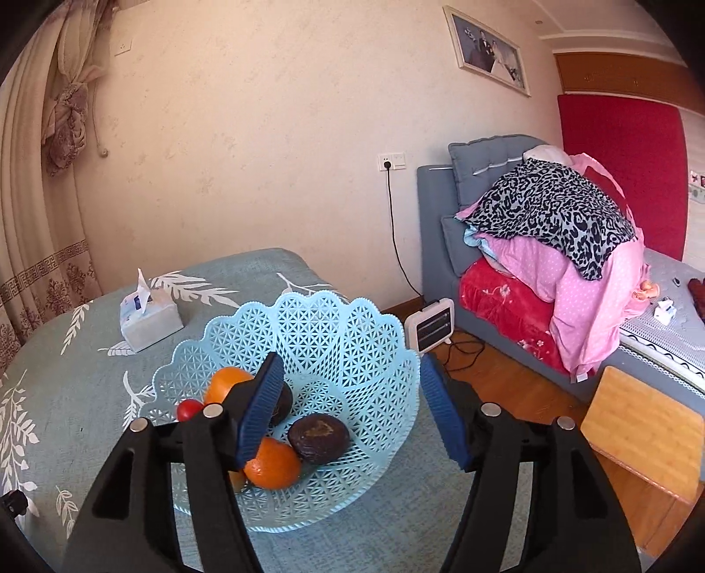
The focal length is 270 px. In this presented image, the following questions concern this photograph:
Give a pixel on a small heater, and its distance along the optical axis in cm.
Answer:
[430, 326], 127.5 cm

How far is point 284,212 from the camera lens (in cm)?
117.7

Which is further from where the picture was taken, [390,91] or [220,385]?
[390,91]

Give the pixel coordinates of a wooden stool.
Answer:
[643,432]

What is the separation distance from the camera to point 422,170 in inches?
54.15

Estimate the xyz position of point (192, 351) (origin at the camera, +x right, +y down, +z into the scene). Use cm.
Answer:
(-15.0, 6.0, 22.5)

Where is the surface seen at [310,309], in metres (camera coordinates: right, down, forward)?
(-0.037, 0.020, 0.260)

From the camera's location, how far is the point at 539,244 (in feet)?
2.961

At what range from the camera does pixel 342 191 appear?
126.3cm

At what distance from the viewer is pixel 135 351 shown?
0.290 meters

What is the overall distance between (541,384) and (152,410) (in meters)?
1.370

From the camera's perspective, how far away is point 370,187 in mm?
1323

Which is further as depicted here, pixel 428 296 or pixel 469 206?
pixel 428 296

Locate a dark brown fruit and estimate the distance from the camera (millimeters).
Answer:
(319, 437), 157 millimeters

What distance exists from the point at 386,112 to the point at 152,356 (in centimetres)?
145.7

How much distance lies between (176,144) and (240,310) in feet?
3.485

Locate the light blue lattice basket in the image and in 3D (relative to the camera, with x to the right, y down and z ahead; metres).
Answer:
(353, 335), at (0.003, 0.041, 0.236)

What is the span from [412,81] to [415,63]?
0.151 meters

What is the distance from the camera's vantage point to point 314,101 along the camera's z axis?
3.443 feet

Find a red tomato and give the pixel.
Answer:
(189, 409)

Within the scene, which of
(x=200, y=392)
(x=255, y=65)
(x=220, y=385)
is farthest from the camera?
(x=255, y=65)

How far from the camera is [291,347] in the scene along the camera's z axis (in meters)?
0.259
